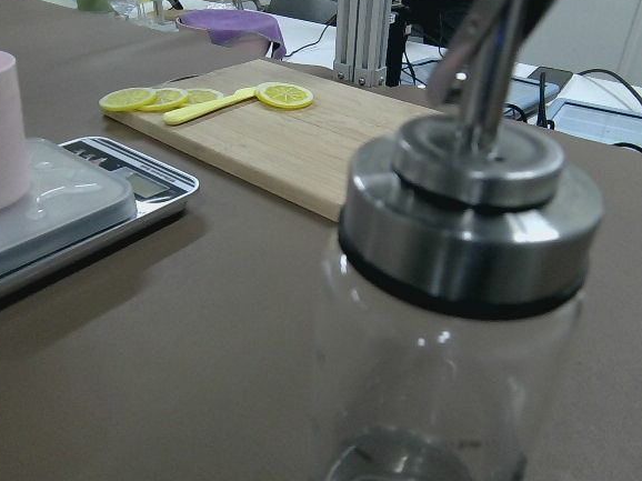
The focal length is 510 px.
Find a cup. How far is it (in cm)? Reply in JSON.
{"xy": [7, 180], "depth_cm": 30.5}
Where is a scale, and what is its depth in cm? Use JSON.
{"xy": [98, 191], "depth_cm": 34.2}
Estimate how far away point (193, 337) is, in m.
0.285
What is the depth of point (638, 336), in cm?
30.3
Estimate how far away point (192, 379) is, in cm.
26.0
